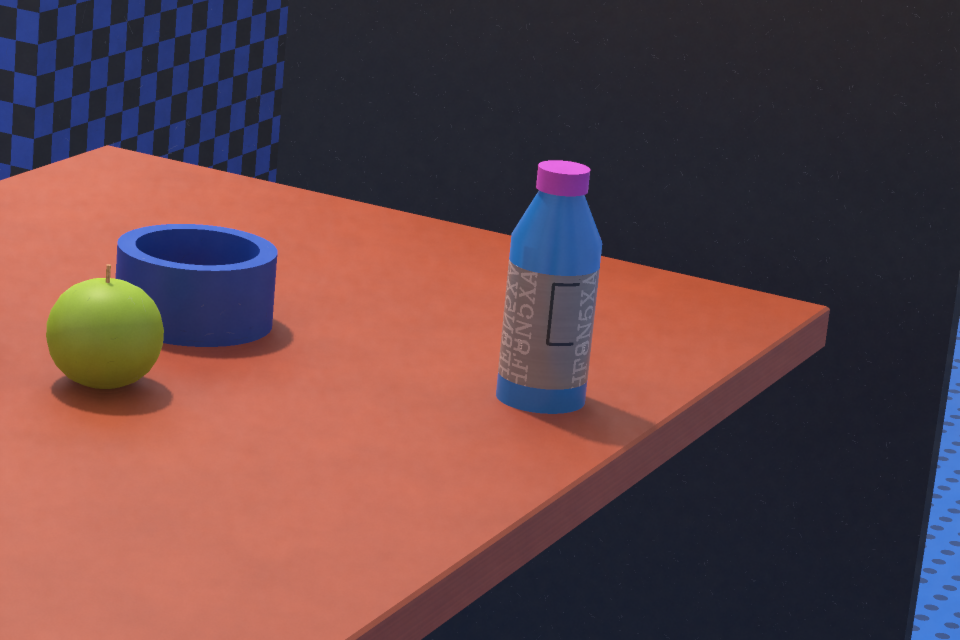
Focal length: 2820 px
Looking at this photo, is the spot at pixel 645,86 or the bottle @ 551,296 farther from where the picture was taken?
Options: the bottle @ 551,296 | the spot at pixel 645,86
the spot at pixel 645,86
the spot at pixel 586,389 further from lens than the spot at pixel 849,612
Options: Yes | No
No
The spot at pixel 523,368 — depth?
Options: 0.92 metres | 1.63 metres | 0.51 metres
1.63 metres
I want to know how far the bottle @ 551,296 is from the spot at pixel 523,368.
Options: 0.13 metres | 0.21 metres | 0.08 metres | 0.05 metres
0.05 metres
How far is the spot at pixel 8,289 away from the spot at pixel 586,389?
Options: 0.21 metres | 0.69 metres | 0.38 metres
0.38 metres
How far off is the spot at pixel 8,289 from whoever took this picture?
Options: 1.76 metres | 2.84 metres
1.76 metres
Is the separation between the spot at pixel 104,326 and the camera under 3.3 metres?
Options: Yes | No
Yes
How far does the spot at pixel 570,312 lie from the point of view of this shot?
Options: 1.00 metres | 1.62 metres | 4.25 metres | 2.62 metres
1.62 metres
